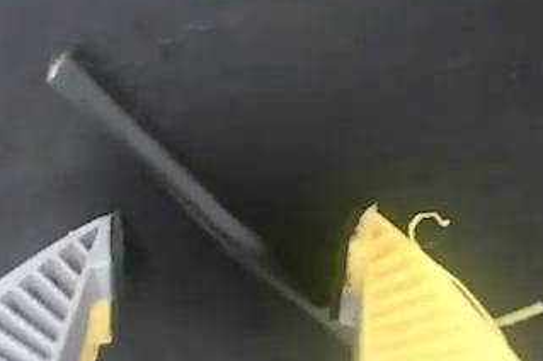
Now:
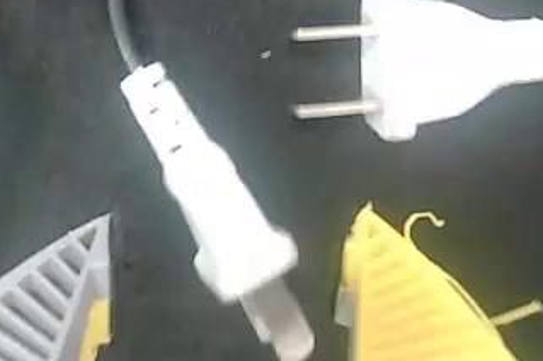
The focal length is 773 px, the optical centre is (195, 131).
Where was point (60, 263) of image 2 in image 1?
on the gripper
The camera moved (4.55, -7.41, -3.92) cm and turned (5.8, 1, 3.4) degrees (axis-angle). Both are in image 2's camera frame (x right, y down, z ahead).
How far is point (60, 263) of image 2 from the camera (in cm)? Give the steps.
Match in image 1: it moves with the camera, so can't triangulate
Depth by eye ≈ 11.0 cm
